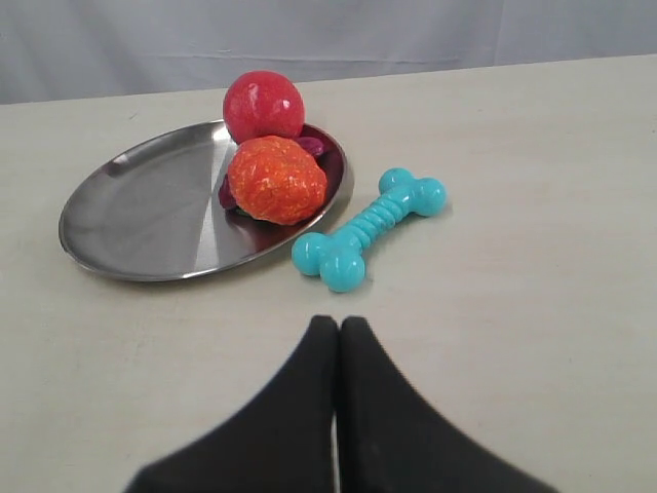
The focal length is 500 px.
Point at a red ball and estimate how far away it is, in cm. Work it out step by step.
Pixel: (263, 103)
Opposite edges: (222, 109), (302, 101)
Apparent span = sqrt((302 - 222)**2 + (109 - 101)**2) = 80 px
Actual span ~ 7.9 cm
Depth = focal length * actual span / apparent span = 500 * 7.9 / 80 = 49.4 cm
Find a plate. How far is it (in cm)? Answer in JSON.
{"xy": [147, 220], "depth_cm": 46.2}
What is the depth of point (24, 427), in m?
0.305
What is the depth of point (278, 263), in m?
0.393
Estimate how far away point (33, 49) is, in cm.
113.1
